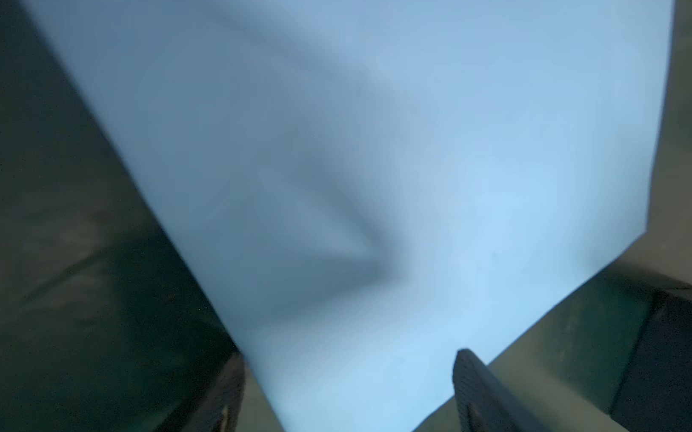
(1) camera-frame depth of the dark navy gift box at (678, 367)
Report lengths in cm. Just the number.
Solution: 23.9
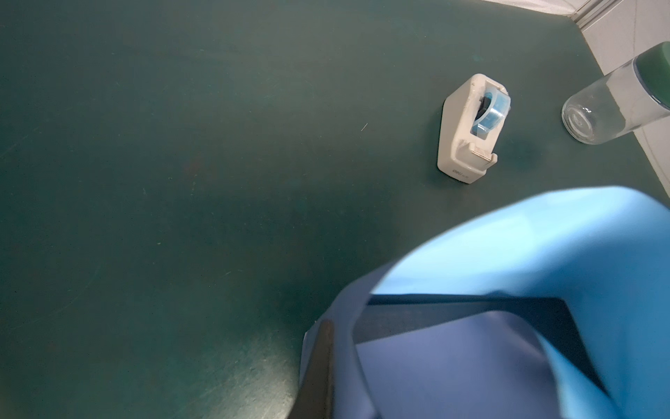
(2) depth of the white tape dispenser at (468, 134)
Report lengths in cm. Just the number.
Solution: 27.5
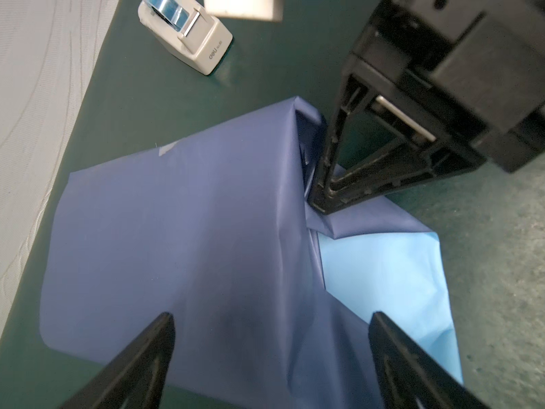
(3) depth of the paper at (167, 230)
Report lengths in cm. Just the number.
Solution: 16.2
